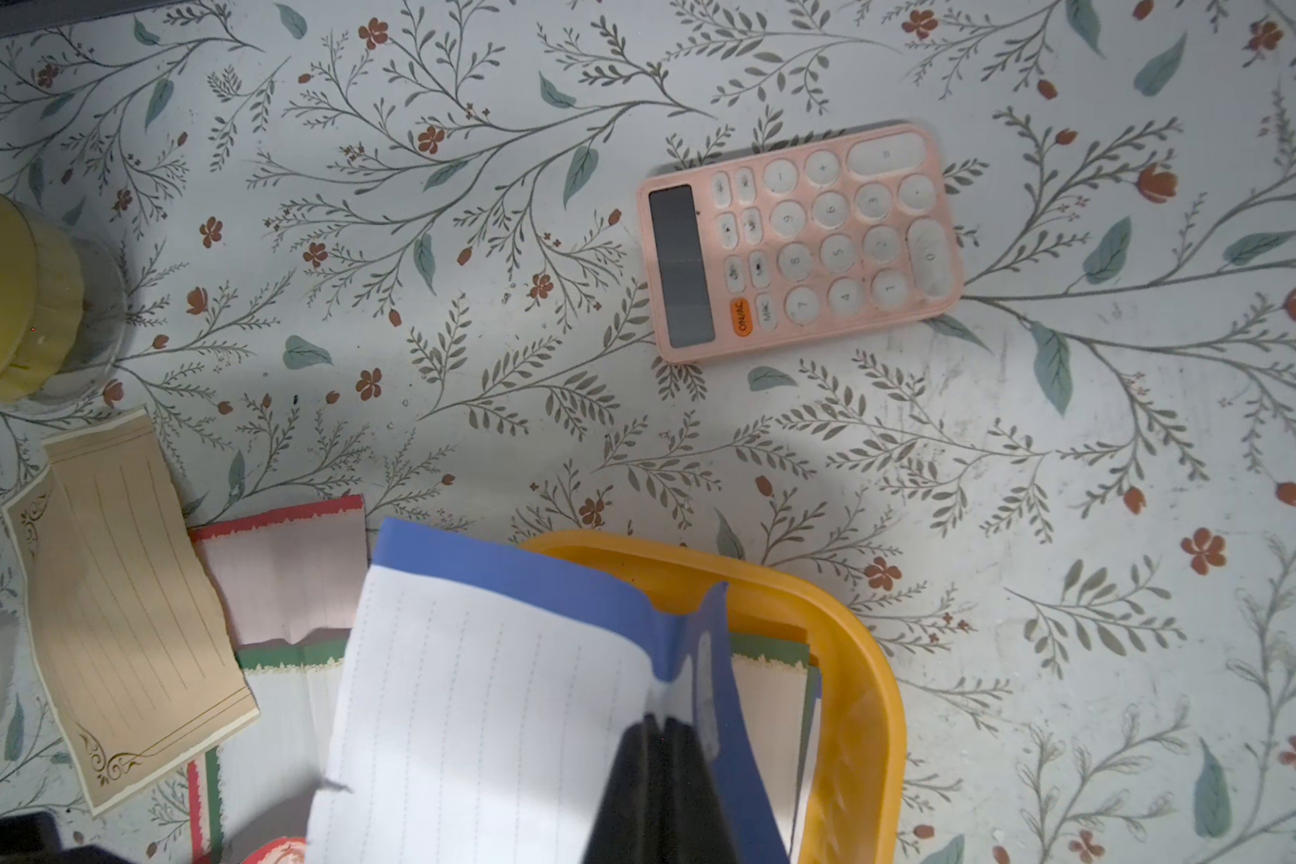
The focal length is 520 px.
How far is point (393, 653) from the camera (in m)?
0.122
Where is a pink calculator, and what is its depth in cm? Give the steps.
Pixel: (800, 243)
Edge pixels: (649, 273), (948, 214)
Apparent span = sqrt((948 - 649)^2 + (273 - 214)^2) = 305 px
True span ≈ 14.0 cm
Distance = focal length * true span / apparent span = 520 * 14.0 / 305 = 23.9 cm
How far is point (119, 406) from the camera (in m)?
0.313
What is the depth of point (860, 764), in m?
0.192
